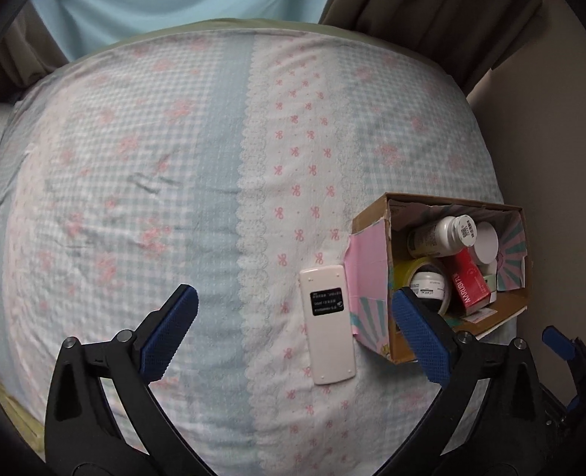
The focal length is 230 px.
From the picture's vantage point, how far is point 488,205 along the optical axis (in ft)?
0.79

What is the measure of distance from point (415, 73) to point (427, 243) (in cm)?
45.6

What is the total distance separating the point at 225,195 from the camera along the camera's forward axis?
298 mm

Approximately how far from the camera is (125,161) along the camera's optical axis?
0.921 ft

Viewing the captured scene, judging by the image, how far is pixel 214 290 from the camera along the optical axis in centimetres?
27.2

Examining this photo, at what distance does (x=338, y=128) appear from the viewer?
340mm

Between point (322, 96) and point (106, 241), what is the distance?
422mm

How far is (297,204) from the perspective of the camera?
0.31 meters

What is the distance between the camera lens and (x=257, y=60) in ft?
1.15

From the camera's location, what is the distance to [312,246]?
11.84 inches

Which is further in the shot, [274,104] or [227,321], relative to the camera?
[274,104]

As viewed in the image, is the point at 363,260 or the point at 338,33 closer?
the point at 363,260

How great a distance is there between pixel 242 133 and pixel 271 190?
10.3 centimetres

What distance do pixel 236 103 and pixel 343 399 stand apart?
0.48m

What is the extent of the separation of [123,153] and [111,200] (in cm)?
8.0

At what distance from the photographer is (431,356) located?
0.07 metres

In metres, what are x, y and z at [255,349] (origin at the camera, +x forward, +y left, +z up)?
(0.264, 0.047, -0.141)

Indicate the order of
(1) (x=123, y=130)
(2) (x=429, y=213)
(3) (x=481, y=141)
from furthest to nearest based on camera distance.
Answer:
(3) (x=481, y=141) → (1) (x=123, y=130) → (2) (x=429, y=213)

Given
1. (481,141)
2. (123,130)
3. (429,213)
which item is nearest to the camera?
(429,213)

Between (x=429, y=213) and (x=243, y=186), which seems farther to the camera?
(x=243, y=186)

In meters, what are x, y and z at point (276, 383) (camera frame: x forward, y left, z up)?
(0.257, 0.021, -0.189)

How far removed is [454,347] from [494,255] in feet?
1.12

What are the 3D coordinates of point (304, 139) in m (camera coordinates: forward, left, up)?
(0.327, -0.017, 0.148)
